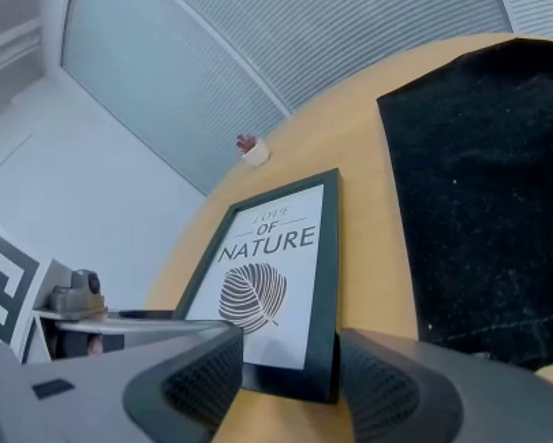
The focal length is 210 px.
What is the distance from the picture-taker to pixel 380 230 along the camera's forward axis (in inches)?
5.46

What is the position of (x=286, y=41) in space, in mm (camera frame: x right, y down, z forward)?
(34, -809, 763)

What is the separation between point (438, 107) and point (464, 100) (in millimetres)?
27

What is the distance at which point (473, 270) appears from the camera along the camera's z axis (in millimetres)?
72

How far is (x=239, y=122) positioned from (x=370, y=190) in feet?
3.869

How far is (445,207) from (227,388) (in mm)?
153

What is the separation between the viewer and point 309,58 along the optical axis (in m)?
0.794

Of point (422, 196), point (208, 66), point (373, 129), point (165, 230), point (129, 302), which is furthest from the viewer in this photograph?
point (165, 230)

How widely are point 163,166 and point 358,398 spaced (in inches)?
77.72

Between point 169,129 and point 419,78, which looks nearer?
point 419,78

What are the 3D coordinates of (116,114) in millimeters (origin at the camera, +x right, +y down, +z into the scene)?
(-1313, -879, 1363)

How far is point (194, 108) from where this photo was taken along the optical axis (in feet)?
3.834

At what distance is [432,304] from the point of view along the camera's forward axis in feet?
0.256

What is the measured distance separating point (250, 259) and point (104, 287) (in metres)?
1.743

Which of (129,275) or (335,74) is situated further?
(129,275)

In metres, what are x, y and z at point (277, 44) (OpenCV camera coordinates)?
(-0.003, -0.808, 0.781)

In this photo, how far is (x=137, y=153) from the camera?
1.536 m

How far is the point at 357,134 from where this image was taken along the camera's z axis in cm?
26.5

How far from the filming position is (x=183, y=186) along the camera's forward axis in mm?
1761

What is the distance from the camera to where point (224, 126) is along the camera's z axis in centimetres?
121.6

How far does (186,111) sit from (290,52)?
76.1cm

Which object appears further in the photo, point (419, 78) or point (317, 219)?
point (419, 78)

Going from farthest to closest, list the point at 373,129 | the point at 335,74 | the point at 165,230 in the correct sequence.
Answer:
the point at 165,230 > the point at 335,74 > the point at 373,129
